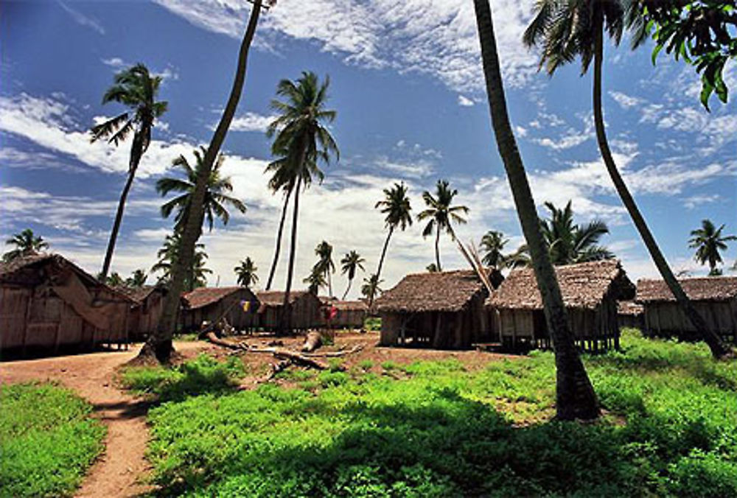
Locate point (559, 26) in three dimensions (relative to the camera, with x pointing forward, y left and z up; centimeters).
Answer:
(1598, -746, 873)

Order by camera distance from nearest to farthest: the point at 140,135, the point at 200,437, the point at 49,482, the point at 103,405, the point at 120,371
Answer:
the point at 49,482, the point at 200,437, the point at 103,405, the point at 120,371, the point at 140,135

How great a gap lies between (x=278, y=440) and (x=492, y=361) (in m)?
11.5

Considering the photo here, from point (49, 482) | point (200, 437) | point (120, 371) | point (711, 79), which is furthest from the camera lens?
point (120, 371)

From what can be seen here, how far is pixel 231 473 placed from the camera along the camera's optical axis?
5480 millimetres

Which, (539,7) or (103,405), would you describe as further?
(539,7)

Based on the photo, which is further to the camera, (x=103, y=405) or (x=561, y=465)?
(x=103, y=405)

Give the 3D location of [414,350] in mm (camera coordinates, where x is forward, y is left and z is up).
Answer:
(20984, -2369, -5212)

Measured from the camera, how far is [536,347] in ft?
66.0

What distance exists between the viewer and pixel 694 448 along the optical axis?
19.0 ft

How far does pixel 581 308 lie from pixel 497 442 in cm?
1355

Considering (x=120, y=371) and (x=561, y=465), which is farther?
(x=120, y=371)

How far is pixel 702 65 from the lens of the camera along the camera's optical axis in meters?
2.49

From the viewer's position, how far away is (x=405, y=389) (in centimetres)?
1077

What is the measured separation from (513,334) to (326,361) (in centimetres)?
1005

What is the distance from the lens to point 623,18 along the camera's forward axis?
1508cm

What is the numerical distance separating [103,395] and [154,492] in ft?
20.7

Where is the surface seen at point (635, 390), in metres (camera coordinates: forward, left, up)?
(9.55, -6.25, -3.30)

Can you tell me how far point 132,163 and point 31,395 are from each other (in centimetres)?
1684

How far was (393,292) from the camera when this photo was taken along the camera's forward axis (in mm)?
24922

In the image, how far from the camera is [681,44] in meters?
2.67

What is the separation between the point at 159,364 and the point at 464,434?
1023 cm

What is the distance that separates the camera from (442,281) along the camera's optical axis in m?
24.6
